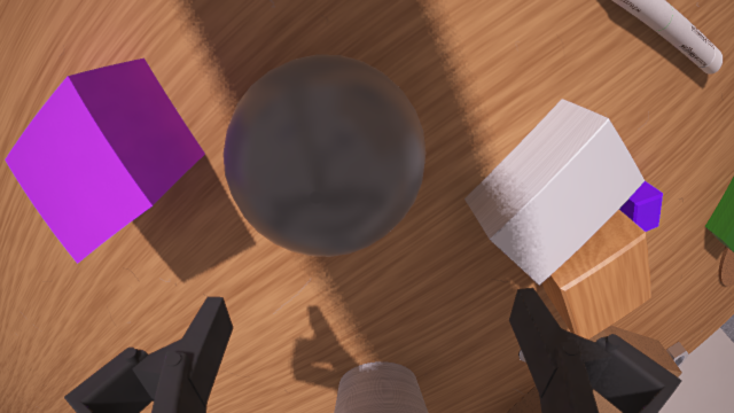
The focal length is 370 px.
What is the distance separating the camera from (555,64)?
142mm

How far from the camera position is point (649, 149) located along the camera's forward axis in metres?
0.161

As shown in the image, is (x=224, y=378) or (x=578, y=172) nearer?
(x=578, y=172)

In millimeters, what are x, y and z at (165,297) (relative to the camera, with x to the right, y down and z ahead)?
(-117, 53, 190)

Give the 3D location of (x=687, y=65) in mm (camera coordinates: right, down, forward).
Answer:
(175, -77, 140)

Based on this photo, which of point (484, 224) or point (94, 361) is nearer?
point (484, 224)

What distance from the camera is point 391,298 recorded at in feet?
0.637

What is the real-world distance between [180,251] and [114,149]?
0.090 meters

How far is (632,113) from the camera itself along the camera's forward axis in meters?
0.152

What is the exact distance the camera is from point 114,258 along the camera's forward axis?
177 millimetres

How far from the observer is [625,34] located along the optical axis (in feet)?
0.442

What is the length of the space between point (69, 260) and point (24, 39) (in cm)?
13.3

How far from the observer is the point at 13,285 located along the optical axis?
186mm

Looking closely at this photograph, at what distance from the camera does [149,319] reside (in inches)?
7.79

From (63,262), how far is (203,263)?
0.105 m

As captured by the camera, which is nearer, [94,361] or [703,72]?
[703,72]

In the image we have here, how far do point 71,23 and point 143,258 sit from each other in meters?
0.129
